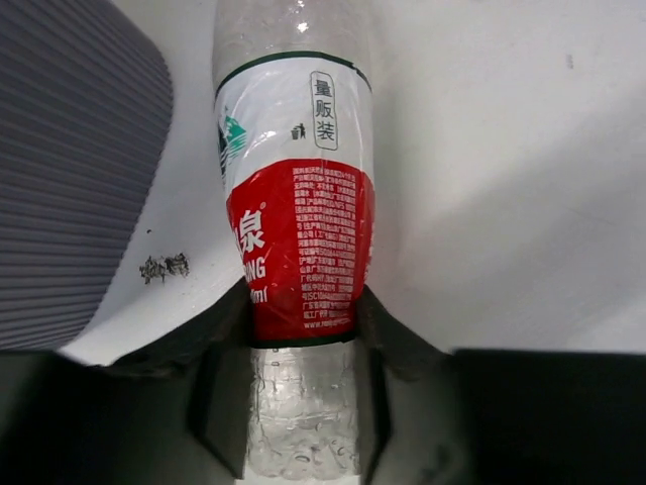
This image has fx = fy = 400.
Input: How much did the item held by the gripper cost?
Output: The photo doesn't show a price, so I can't tell.
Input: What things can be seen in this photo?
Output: A labelled plastic bottle, black gripper jaws, a dark grey ridged object and a few dark bits on a white surface.
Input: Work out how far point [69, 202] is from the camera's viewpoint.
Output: around 16.8 cm
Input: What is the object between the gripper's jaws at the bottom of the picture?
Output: A clear plastic bottle
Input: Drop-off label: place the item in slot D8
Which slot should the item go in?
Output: Slot D8
